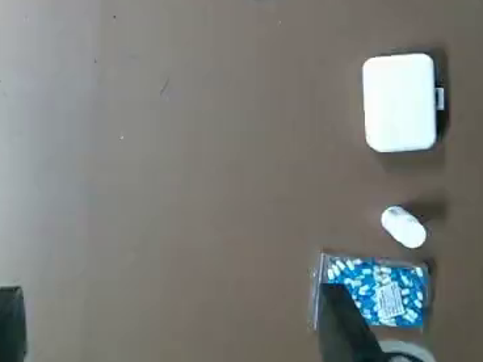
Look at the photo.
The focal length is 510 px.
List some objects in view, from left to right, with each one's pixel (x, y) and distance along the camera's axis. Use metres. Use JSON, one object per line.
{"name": "blue patterned packet", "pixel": [387, 293], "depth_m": 0.617}
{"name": "white rectangular box", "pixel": [399, 91], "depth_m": 0.569}
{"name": "small white cylinder", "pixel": [406, 228], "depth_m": 0.573}

